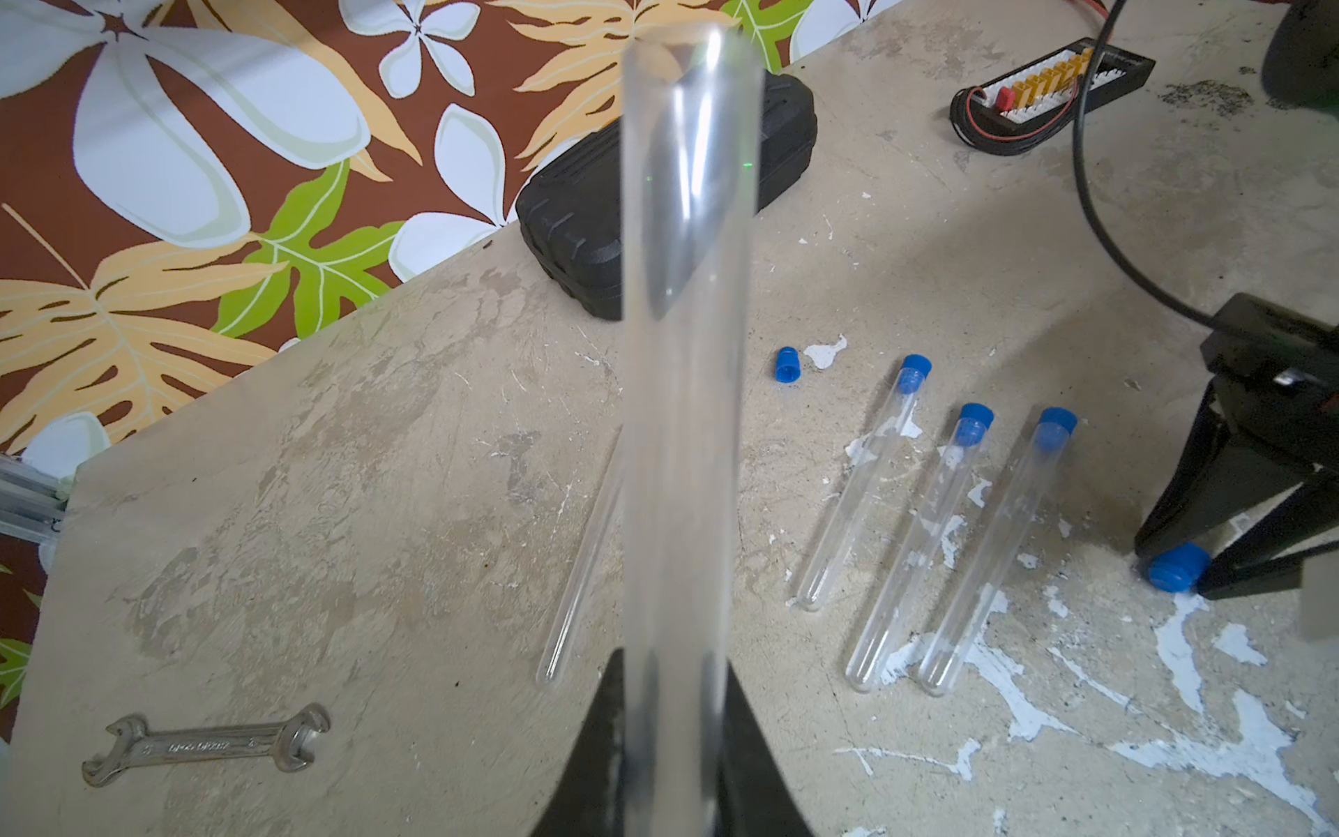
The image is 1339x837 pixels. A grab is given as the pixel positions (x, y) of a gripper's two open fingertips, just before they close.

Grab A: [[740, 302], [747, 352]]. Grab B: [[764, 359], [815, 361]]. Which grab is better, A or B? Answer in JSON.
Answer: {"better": "B", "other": "misses"}

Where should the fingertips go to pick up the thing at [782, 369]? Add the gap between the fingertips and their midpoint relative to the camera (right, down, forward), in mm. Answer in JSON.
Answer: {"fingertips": [[759, 368], [817, 368]], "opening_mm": 38, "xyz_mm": [81, -28, 318]}

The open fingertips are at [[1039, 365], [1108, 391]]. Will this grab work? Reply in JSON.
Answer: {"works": false, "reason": "misses"}

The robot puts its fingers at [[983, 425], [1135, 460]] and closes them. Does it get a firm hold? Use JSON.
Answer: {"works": false, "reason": "blocked"}

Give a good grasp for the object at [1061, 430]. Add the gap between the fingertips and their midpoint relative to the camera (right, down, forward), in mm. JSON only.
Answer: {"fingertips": [[1011, 423], [1089, 452]], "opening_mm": 37, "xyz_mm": [211, 13, 260]}

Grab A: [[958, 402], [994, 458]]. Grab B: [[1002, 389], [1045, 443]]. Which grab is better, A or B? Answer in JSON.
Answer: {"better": "A", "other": "misses"}

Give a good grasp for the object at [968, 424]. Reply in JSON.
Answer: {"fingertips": [[935, 416], [1004, 447]]}

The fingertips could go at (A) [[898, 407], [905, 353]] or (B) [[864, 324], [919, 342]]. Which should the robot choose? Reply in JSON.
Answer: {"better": "A", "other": "misses"}

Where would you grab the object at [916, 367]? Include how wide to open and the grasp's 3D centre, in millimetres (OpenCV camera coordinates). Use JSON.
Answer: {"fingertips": [[882, 368], [940, 394]], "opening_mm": 37, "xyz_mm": [152, -19, 295]}

